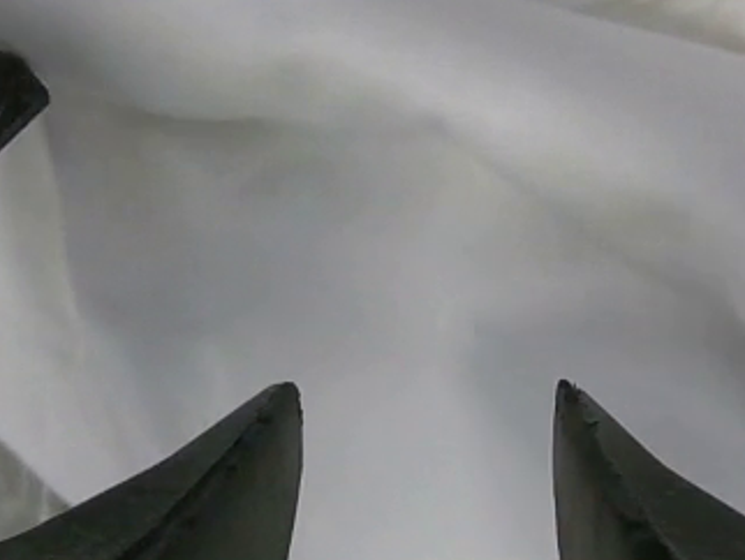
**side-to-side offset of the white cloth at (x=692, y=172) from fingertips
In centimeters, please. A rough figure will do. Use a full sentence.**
The left/right gap between the gripper fingers and the white cloth at (x=692, y=172) measures 4cm to the right.

